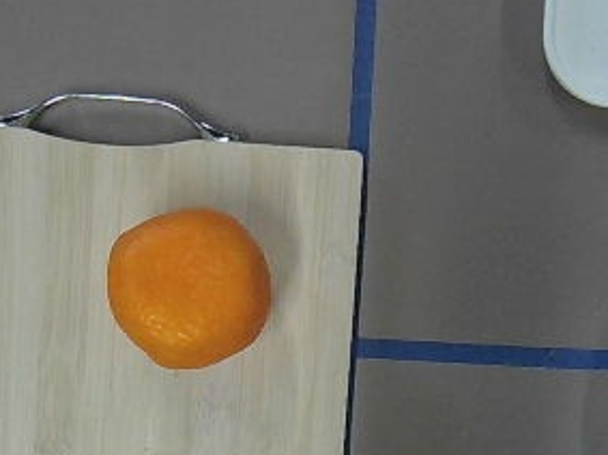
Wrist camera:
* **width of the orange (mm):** 71
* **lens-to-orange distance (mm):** 431
